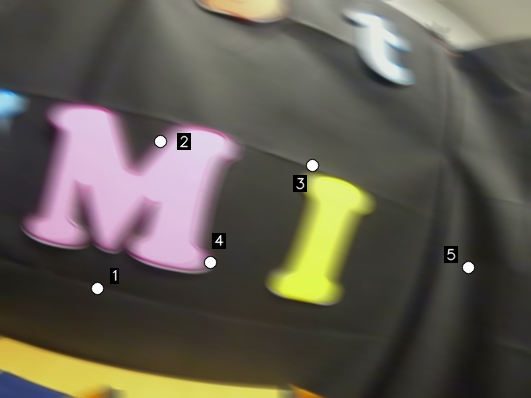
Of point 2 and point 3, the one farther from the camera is point 3.
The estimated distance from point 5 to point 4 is 684 mm.
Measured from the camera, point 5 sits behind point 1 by 205 mm.
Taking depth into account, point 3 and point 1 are 523 mm apart.
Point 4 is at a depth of 622 mm.
